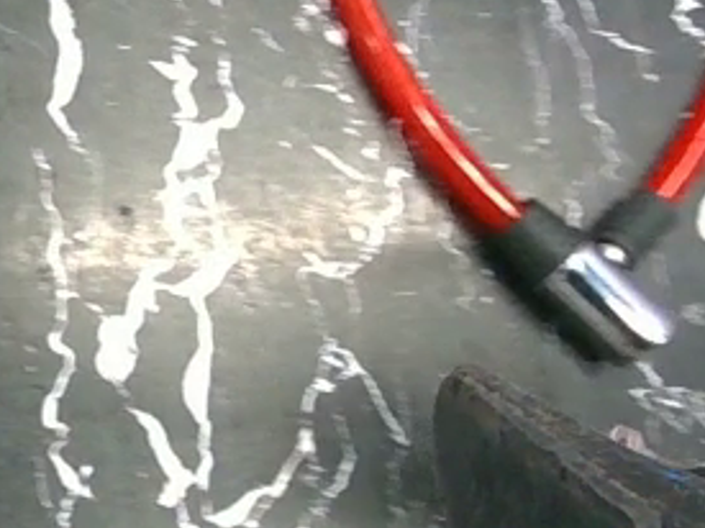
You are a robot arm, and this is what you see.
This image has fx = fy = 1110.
Depth ordering question: point (478, 421) in front of point (8, 219) relative to the camera? Answer yes or no.
=> Yes
Now find how far point (224, 80) is from point (478, 421). In millimeters, please.
=> 255 mm
What distance separates point (67, 47) from the camera (millimeters)?
=> 358 mm
I want to know how far point (503, 6) is from the camera. In millimeters, please.
=> 404 mm
Check whether the distance from the camera to point (344, 144) exceeds 600 mm. Answer yes or no.
=> No
How far back from the lens is point (488, 101) (millimeters)?
=> 398 mm
How far is point (488, 101) to point (67, 47) (millimeters)?
=> 145 mm
